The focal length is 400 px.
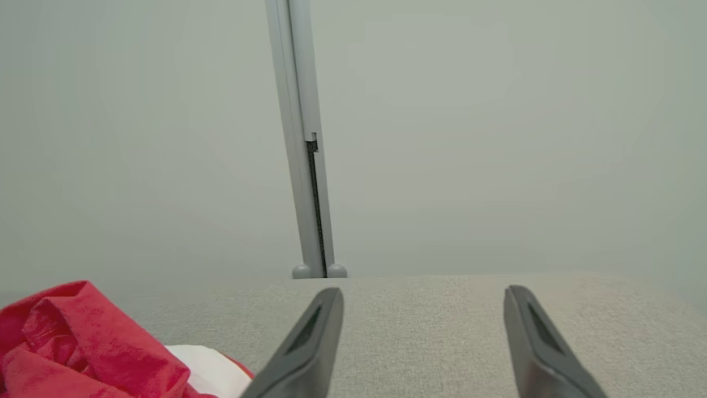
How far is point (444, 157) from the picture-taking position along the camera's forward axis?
77.3 cm

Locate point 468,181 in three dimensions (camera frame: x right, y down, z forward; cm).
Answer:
(22.5, -3.5, 77.9)

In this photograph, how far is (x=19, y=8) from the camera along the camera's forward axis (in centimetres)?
77.7

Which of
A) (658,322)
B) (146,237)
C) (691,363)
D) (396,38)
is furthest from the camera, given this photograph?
(146,237)

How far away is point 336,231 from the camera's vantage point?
834 mm

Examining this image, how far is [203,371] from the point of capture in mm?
299

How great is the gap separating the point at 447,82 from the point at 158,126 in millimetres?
527

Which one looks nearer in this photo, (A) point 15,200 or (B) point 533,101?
(B) point 533,101

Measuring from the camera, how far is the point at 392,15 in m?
0.72

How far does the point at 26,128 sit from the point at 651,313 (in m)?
1.04

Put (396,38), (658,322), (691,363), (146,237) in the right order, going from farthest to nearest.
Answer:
(146,237), (396,38), (658,322), (691,363)

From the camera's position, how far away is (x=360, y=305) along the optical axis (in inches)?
16.29

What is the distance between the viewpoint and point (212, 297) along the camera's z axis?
0.46 meters

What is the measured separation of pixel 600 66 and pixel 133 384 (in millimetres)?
814

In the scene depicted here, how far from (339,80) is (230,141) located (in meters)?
0.23

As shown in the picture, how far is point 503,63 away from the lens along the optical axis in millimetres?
720

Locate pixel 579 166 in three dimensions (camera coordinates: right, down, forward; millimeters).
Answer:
(442, -68, 750)

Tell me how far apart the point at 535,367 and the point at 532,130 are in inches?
29.64

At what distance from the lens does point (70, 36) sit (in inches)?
30.79

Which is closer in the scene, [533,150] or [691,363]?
[691,363]

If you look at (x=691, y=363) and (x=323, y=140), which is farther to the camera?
(x=323, y=140)

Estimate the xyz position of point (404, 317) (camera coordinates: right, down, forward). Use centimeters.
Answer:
(4.9, 11.6, 38.2)

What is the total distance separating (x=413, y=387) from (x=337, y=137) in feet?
1.86
